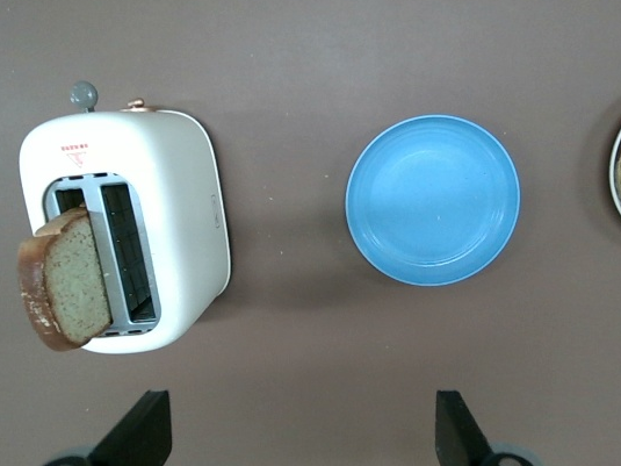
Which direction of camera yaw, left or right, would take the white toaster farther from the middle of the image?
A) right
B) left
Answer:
A) right
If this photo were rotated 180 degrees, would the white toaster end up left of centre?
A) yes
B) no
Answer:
B) no
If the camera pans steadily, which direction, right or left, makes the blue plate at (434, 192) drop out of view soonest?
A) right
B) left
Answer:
B) left
